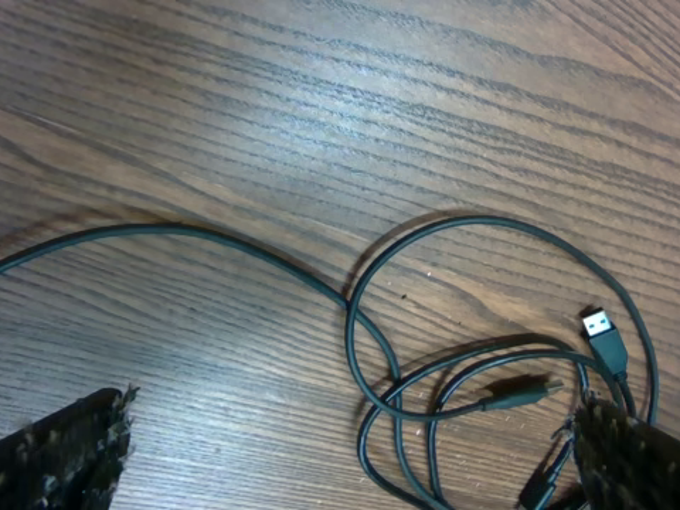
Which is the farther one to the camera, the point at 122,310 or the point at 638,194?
the point at 638,194

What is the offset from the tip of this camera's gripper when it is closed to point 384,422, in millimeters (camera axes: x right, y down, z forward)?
(20, 51, 136)

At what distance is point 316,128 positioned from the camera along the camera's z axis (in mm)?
181

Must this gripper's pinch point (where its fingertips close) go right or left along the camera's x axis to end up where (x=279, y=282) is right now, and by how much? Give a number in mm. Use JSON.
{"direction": "left", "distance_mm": 28}

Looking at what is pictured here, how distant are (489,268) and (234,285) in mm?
119

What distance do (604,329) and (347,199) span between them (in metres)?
0.16

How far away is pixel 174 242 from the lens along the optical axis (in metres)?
0.18

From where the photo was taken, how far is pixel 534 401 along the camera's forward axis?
0.24 metres

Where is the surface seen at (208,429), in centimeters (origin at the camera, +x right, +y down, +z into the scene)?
(-5.9, 7.9, 20.9)

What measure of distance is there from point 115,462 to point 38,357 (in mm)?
116

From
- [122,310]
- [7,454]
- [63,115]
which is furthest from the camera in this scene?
[122,310]

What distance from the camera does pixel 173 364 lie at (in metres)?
0.20

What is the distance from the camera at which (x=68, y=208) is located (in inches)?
6.66

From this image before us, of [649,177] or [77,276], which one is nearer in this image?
[77,276]

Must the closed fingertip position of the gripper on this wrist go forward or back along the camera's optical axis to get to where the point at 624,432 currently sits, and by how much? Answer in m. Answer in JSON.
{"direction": "back", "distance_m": 0.017}

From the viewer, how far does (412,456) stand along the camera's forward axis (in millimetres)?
243

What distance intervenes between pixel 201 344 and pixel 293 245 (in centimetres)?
5.7

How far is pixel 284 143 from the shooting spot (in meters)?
0.18

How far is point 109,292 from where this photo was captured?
0.594 feet

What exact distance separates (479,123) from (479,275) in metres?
0.07

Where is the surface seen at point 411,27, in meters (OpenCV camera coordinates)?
(0.028, -0.089, 0.178)

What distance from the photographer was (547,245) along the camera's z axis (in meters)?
0.22

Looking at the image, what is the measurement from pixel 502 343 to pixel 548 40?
0.472 ft

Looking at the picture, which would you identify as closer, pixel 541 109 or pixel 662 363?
pixel 541 109

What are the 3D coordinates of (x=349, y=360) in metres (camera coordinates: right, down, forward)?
(0.004, 0.048, 0.209)

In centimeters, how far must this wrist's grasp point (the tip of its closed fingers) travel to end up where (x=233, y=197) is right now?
11.2

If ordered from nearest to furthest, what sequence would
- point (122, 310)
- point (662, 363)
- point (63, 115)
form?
point (63, 115) → point (122, 310) → point (662, 363)
